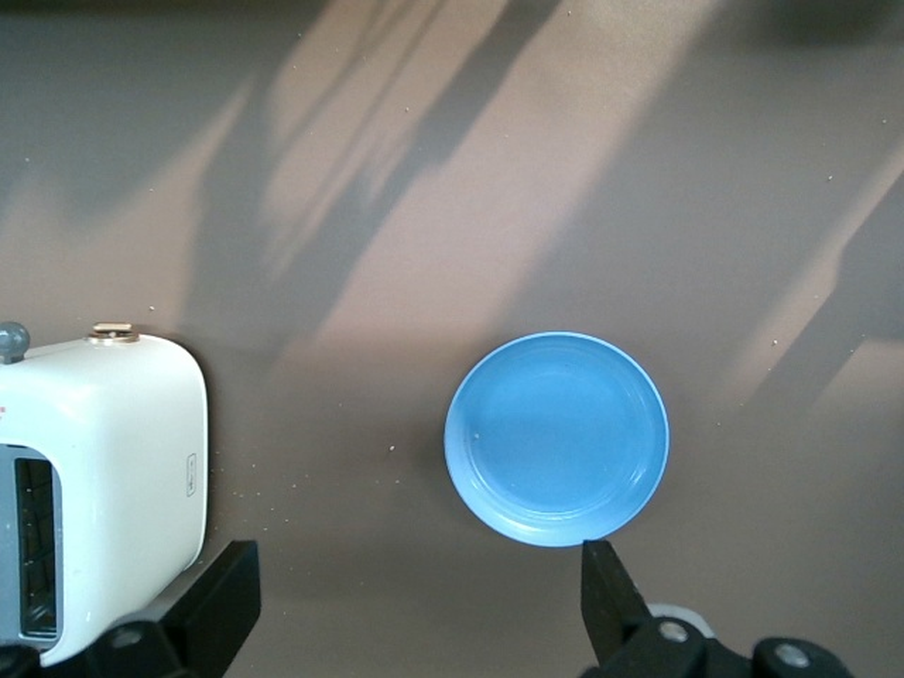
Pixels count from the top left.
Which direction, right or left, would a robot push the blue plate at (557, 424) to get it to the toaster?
Left.

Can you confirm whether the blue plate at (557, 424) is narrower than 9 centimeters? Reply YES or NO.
NO.

